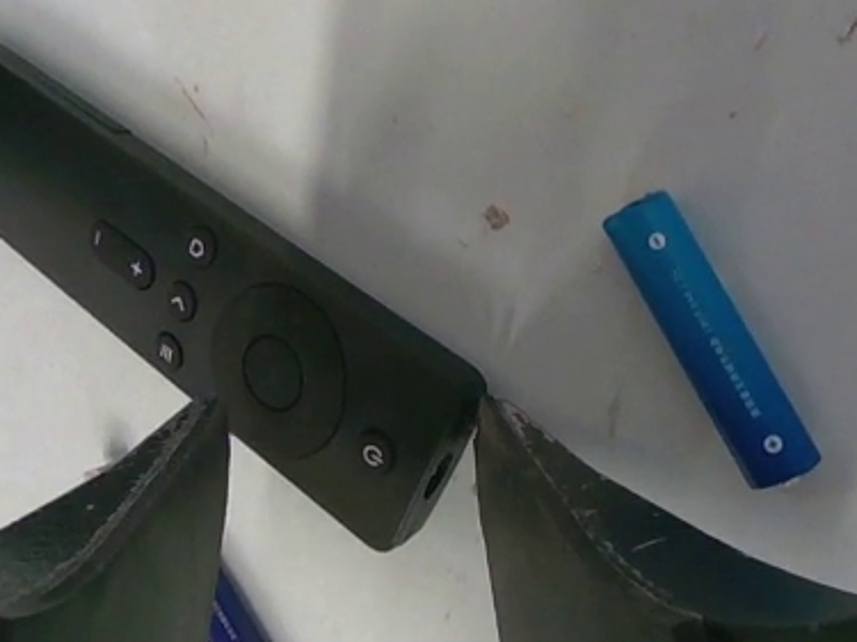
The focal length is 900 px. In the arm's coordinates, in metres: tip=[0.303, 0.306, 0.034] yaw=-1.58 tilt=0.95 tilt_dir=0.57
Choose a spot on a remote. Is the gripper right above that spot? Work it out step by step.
Remote: at (350, 400)
Where the gripper would land: (364, 412)
Error right in the image ≈ -0.003 m
Error up in the image ≈ 0.002 m
Image right, in the arm's axes = (cos(yaw), sin(yaw)) = (cos(-1.58), sin(-1.58)) = (-0.009, -1.000)
Image up, in the arm's axes = (-sin(yaw), cos(yaw)) = (1.000, -0.009)
Move = error right * image right + error up * image up = -0.003 * (-0.009, -1.000) + 0.002 * (1.000, -0.009) = (0.002, 0.003) m
Target = tip + move = (0.303, 0.306) + (0.002, 0.003) = (0.305, 0.309) m
Distance to move = sqrt(0.002^2 + 0.003^2) = 0.004 m
Lined up (within 0.02 m)? 0.004 < 0.02, so yes
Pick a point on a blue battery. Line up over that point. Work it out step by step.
Blue battery: at (755, 419)
Where the gripper would land: (364, 412)
Error right in the image ≈ 0.061 m
Error up in the image ≈ 0.007 m
Image right, in the arm's axes = (cos(yaw), sin(yaw)) = (cos(-1.58), sin(-1.58)) = (-0.009, -1.000)
Image up, in the arm's axes = (-sin(yaw), cos(yaw)) = (1.000, -0.009)
Move = error right * image right + error up * image up = 0.061 * (-0.009, -1.000) + 0.007 * (1.000, -0.009) = (0.006, -0.061) m
Target = tip + move = (0.303, 0.306) + (0.006, -0.061) = (0.309, 0.245) m
Distance to move = sqrt(0.006^2 + (-0.061)^2) = 0.061 m
Already lined up (within 0.02 m)? 0.061 >= 0.02, so no
